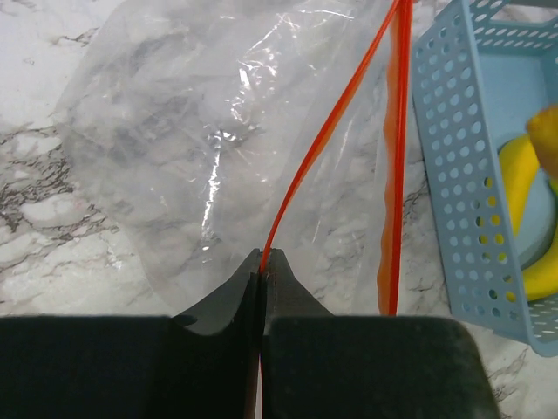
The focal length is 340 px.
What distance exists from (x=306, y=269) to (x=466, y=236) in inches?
5.58

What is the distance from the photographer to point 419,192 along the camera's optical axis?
0.330 meters

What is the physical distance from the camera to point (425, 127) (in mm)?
324

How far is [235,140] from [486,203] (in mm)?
206

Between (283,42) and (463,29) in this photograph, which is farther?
(283,42)

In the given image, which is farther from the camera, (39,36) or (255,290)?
(39,36)

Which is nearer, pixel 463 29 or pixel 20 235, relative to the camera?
pixel 20 235

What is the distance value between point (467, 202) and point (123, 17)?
0.315 meters

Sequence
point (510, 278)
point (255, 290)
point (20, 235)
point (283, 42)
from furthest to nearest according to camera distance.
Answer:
point (283, 42)
point (510, 278)
point (20, 235)
point (255, 290)

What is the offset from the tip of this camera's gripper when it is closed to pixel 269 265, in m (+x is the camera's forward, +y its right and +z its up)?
(-0.030, 0.003, 0.000)

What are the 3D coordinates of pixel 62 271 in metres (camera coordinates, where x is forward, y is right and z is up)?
(0.231, -0.150, -0.039)

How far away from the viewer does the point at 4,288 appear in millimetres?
220

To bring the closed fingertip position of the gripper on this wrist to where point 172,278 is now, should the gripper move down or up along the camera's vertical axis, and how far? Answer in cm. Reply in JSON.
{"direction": "down", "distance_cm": 2.9}

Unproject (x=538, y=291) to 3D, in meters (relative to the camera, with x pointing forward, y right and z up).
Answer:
(0.318, 0.241, -0.072)

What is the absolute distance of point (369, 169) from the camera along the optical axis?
0.315 metres

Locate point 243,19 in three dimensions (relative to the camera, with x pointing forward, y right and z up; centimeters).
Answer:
(29.4, -3.3, 16.8)

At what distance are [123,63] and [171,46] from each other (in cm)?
4.0

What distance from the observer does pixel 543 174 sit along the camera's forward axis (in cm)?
37.9

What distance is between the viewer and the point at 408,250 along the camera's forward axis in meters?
0.318

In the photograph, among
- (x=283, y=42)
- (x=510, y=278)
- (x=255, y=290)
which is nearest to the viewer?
(x=255, y=290)

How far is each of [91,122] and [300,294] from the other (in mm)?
229

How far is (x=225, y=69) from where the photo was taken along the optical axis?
284mm

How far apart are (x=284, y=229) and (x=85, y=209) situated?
148 millimetres

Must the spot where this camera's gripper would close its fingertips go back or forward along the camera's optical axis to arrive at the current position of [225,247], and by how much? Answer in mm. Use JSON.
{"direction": "forward", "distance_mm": 118}

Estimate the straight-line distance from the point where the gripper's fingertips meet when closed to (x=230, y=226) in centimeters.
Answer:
12.6

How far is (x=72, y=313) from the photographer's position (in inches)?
9.07

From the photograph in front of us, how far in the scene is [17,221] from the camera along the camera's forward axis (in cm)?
22.7
